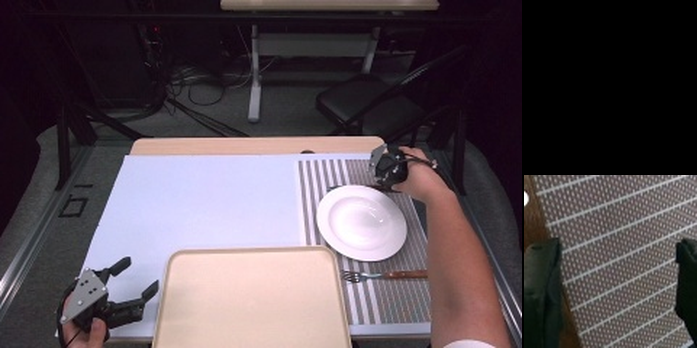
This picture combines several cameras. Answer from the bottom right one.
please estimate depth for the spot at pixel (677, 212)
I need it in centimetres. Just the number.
17

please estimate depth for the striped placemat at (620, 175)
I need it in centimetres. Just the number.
15

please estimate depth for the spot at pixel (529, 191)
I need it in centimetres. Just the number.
12

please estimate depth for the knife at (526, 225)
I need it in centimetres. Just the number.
12

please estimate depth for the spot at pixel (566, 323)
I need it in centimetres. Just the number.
12

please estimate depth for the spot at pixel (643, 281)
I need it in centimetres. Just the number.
17

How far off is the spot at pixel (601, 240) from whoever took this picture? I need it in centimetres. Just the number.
15

